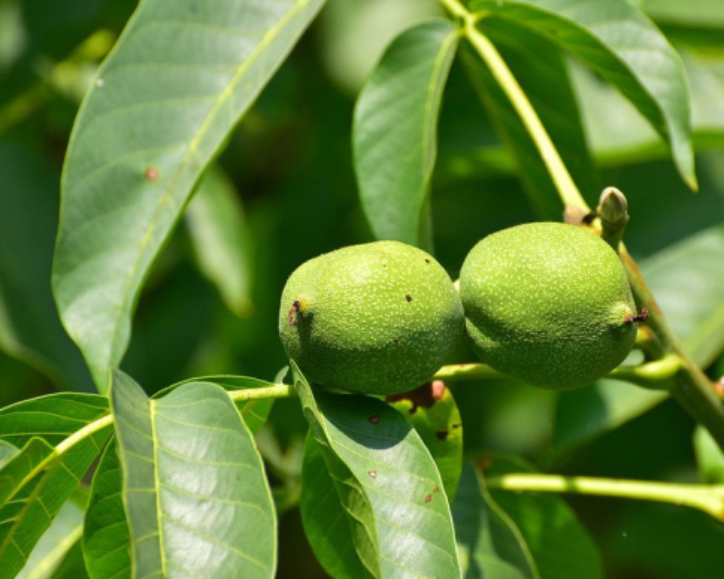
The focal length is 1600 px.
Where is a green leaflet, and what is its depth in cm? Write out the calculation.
Location: (403, 130)
Endpoints: (385, 238), (418, 26)
Apparent size = sqrt((418 - 385)**2 + (238 - 26)**2) = 215 px
Physical size ~ 6.2 cm
Distance from the camera = focal length * physical size / apparent size = 1600 * 6.2 / 215 = 46.1 cm
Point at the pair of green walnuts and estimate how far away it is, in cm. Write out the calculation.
Location: (497, 309)
Endpoints: (279, 321), (632, 300)
Apparent size = sqrt((632 - 279)**2 + (321 - 300)**2) = 354 px
Physical size ~ 8.4 cm
Distance from the camera = focal length * physical size / apparent size = 1600 * 8.4 / 354 = 38.0 cm
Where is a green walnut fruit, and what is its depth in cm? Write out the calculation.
Location: (370, 318)
Endpoints: (279, 321), (463, 314)
Apparent size = sqrt((463 - 279)**2 + (321 - 314)**2) = 184 px
Physical size ~ 4.3 cm
Distance from the camera = focal length * physical size / apparent size = 1600 * 4.3 / 184 = 37.4 cm
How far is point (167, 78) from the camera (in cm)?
44.6
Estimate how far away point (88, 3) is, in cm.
57.6
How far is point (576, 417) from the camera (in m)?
0.482
